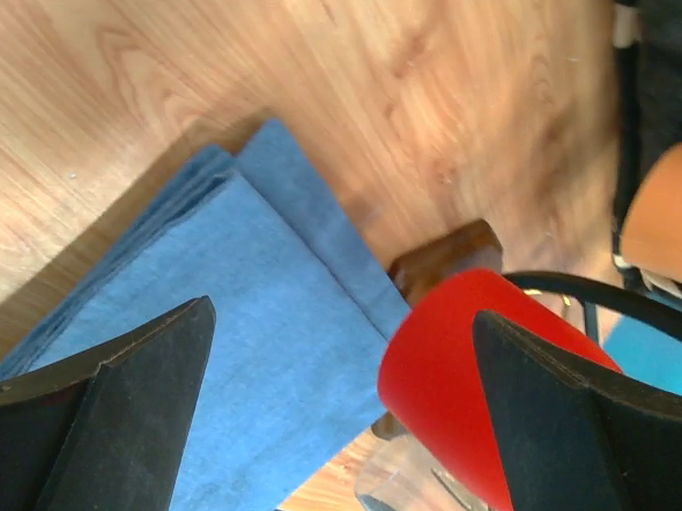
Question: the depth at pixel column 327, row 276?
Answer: About 26.0 cm.

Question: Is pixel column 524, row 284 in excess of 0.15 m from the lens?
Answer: Yes.

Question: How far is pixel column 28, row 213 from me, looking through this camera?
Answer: About 17.6 cm.

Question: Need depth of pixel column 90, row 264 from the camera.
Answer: About 19.9 cm.

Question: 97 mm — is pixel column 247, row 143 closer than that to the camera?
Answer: No.

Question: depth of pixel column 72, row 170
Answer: About 17.8 cm.

